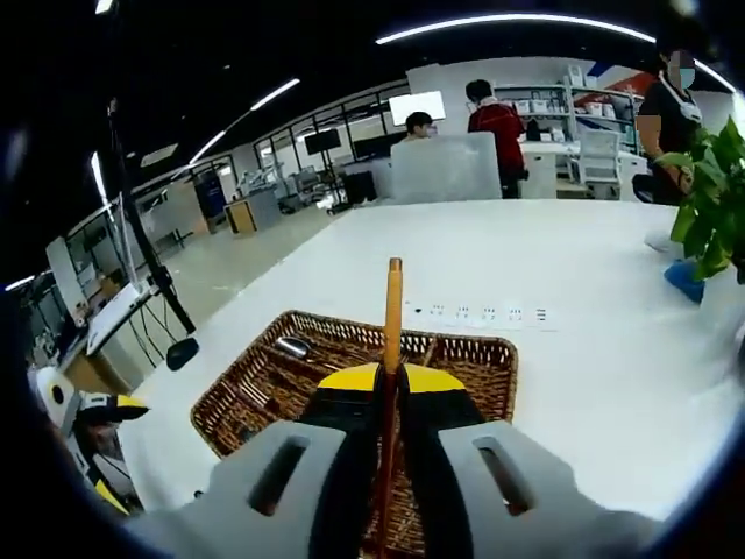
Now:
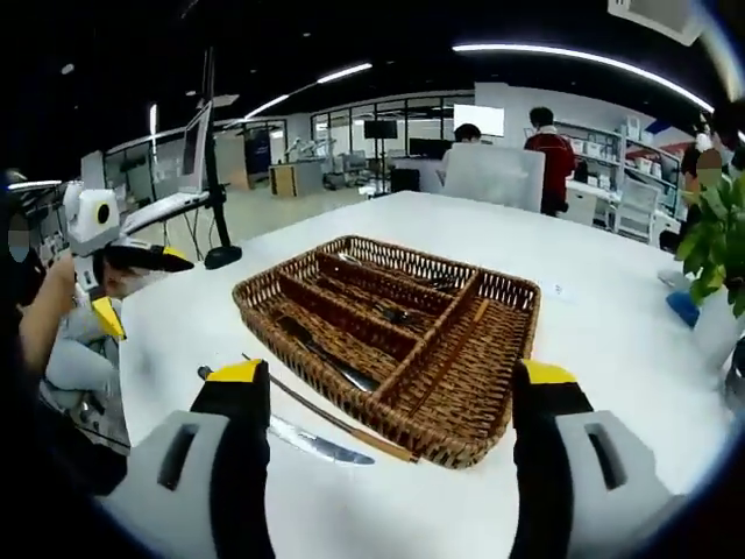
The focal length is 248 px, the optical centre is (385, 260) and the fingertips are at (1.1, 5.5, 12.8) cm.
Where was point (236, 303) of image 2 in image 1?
[198, 428]
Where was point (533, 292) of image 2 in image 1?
[508, 349]
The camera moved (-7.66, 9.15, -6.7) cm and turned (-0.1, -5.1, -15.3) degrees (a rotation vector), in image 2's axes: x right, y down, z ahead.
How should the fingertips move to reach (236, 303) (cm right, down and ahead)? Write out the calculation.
In image 1: (198, 428)
Lens distortion: too large to triangulate
Depth ≈ 28.3 cm
Right of the camera ≈ -19.9 cm
Down from the camera ≈ 5.8 cm
Offset = (right, down, depth) - fingertips = (-19.9, 5.8, 28.3) - (1.1, 5.5, 12.8) = (-21.0, 0.3, 15.5) cm
Would the fingertips close on that exact spot? no
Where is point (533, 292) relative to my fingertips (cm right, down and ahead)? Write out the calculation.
In image 1: (508, 349)
Lens distortion: too large to triangulate
Depth ≈ 29.1 cm
Right of the camera ≈ 20.1 cm
Down from the camera ≈ 4.5 cm
Offset = (right, down, depth) - fingertips = (20.1, 4.5, 29.1) - (1.1, 5.5, 12.8) = (19.0, -1.0, 16.3) cm
Would the fingertips close on that exact spot? no
